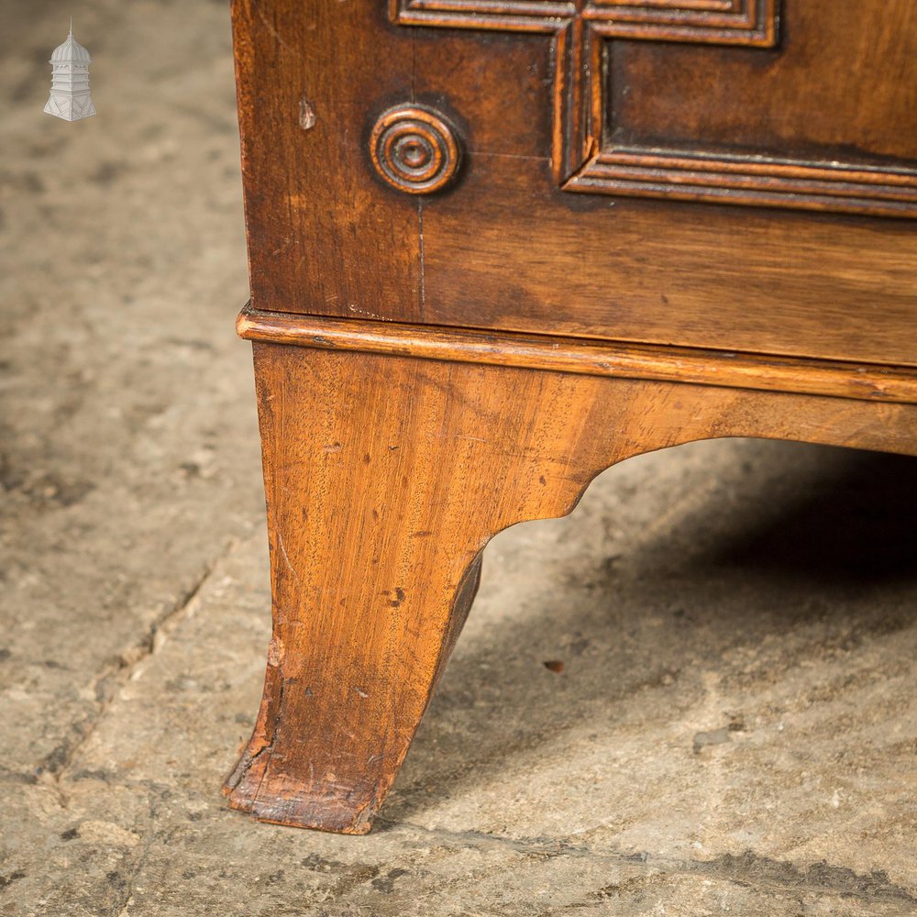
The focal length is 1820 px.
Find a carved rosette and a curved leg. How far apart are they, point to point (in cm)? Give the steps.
Carved rosette: pixel (414, 149), depth ≈ 53.7 cm
Curved leg: pixel (378, 557), depth ≈ 61.1 cm
Offset across the image ≈ 12.5 cm
Depth offset = 61.1 - 53.7 = 7.4 cm
Total distance = sqrt(offset across the image^2 + depth offset^2) = sqrt(12.5^2 + 7.4^2) = 14.5 cm
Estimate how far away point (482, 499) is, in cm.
59.3
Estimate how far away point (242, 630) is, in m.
0.771
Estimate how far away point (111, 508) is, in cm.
87.4
